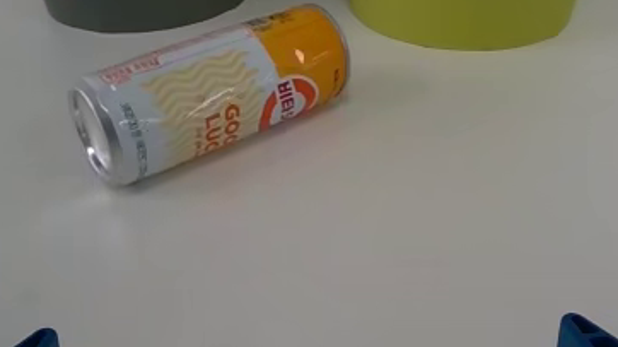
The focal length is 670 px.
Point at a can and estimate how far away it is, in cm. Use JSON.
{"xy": [134, 120], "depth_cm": 28.8}
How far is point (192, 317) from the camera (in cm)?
24.3
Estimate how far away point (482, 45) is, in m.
0.419
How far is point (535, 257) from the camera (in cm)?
26.6
